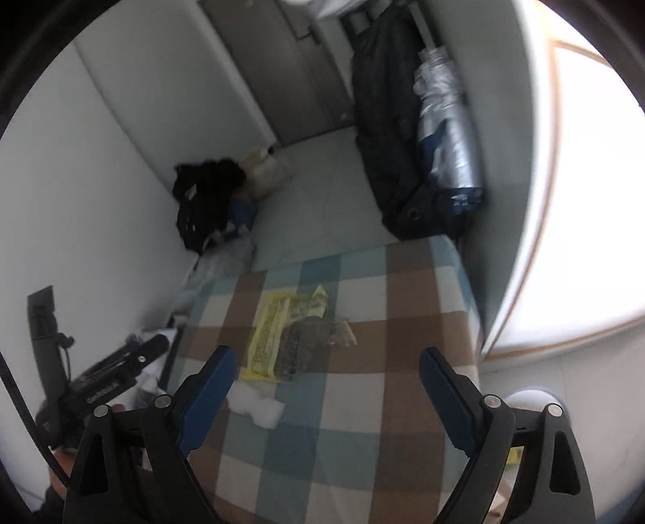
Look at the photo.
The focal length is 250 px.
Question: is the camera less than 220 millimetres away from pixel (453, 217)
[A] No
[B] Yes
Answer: A

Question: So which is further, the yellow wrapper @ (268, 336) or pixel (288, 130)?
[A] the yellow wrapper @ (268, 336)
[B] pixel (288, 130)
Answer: B

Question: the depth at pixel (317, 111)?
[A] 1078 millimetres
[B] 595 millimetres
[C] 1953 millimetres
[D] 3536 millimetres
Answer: C

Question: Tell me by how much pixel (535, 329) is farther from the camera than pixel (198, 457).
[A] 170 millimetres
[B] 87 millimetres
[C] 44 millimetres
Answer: B

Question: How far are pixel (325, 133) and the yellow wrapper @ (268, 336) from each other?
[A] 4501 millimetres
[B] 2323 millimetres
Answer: B

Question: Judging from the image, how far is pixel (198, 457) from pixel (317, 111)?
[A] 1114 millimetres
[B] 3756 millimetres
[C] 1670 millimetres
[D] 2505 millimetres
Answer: D

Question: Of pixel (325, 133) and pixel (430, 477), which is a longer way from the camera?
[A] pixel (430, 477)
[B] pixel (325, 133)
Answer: B

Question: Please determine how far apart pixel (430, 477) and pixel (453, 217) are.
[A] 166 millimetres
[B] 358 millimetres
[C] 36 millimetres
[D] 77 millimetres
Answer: B

